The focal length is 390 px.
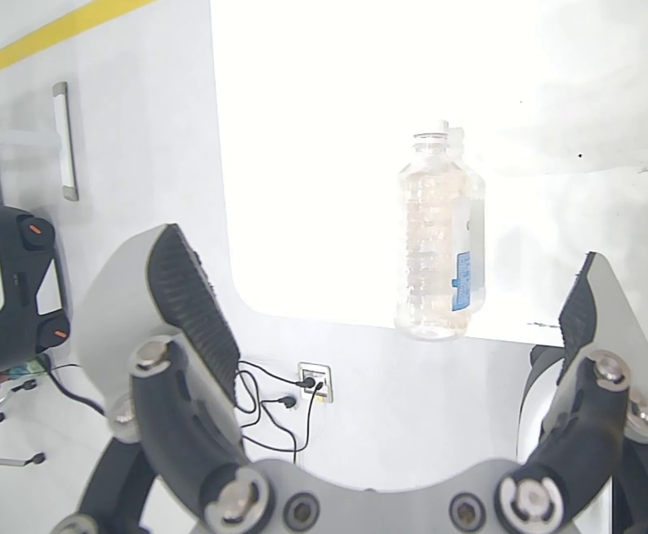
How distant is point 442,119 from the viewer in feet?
0.986

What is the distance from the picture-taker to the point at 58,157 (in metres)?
1.657

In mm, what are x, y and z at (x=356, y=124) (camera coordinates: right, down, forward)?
(31, -139, 374)

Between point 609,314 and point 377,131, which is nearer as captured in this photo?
point 609,314

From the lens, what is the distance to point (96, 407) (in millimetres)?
1904

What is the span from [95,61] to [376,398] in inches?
59.87

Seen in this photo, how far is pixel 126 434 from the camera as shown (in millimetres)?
89

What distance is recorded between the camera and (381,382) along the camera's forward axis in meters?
1.098

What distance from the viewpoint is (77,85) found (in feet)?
5.033

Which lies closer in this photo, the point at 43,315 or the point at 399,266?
the point at 399,266

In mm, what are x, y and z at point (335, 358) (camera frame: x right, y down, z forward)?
(35, 263, 1161)

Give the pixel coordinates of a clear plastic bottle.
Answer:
(442, 242)

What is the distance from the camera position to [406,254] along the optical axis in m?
0.321

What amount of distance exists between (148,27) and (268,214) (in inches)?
49.02

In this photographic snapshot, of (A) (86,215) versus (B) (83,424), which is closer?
(A) (86,215)

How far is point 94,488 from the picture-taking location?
0.083 m

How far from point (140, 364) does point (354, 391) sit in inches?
43.98

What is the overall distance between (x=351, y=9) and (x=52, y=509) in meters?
2.891
